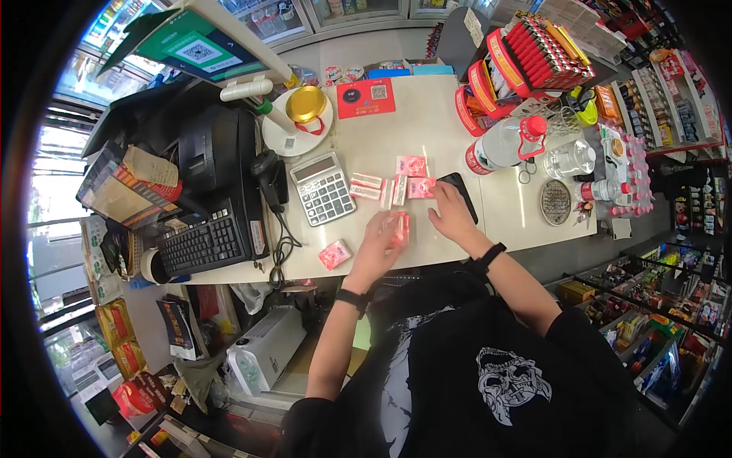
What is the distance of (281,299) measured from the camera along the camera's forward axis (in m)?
1.407

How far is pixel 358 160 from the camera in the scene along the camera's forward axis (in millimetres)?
600

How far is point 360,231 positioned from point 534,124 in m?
0.477

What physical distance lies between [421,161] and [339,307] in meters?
0.399

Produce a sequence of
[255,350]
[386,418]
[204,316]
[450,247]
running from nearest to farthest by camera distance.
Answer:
[386,418], [450,247], [255,350], [204,316]

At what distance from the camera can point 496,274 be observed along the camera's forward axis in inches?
15.93

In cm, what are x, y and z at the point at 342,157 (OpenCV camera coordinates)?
(-11.9, -20.1, 61.0)

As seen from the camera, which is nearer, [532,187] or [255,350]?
[532,187]

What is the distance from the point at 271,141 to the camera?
582 mm

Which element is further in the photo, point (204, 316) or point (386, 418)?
point (204, 316)

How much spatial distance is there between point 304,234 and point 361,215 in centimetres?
16.6

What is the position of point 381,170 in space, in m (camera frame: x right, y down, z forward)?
(-0.010, -0.156, 0.591)

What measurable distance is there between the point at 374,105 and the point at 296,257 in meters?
0.481

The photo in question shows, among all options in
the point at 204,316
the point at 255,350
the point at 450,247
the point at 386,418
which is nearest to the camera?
the point at 386,418

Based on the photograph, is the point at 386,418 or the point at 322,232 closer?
the point at 386,418

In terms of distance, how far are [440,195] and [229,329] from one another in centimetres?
119.9

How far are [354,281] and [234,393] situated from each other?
0.758m

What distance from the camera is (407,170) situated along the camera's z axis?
22.87 inches

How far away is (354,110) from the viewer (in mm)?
598

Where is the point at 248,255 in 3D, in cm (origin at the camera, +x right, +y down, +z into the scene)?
(-33.5, 5.9, 50.2)

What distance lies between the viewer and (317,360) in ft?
1.226

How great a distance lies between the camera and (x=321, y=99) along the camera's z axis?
561mm

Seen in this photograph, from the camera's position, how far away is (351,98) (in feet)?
1.947
